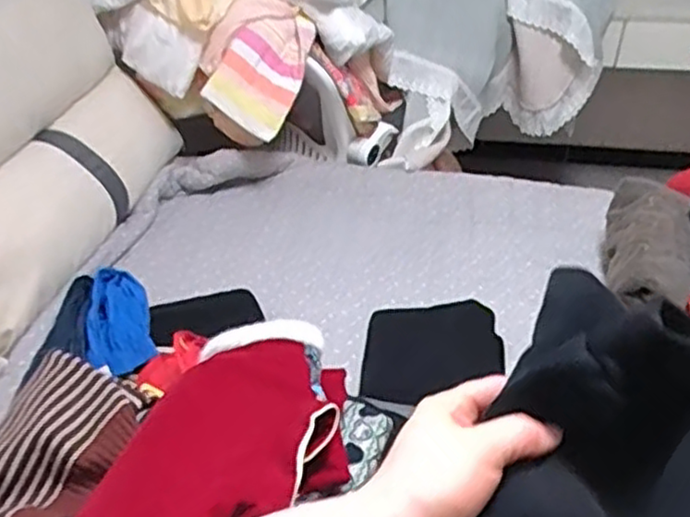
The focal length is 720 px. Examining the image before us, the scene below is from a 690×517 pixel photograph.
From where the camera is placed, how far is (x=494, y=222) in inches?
72.05

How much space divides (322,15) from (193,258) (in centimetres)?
67.5

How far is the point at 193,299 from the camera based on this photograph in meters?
1.508

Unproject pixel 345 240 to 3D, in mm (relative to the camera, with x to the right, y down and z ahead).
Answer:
(0, -44, 1767)

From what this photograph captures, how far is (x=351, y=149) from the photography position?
2031mm

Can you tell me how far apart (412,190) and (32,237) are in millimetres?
957

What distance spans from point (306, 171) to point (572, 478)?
1.655 meters

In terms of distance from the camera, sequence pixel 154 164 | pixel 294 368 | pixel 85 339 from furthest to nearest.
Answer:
pixel 154 164 → pixel 85 339 → pixel 294 368

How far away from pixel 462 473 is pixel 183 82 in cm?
167.8

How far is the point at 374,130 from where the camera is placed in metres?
2.043

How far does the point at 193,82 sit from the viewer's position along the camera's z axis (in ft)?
5.981

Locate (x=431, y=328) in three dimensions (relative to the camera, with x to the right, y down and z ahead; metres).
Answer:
(0.178, 0.143, 1.470)

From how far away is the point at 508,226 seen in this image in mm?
1815

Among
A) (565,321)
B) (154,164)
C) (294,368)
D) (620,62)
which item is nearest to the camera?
(565,321)

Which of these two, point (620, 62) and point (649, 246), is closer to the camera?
point (649, 246)

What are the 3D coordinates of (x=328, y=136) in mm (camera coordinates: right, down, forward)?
(-47, -344, 2025)

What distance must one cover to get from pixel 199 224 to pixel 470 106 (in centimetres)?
91.3

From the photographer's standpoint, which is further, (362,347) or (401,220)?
(401,220)

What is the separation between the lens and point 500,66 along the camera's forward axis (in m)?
2.208

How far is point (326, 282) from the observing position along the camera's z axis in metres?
1.651

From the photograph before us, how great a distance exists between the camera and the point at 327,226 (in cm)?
181.4

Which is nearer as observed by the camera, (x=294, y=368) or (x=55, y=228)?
(x=294, y=368)
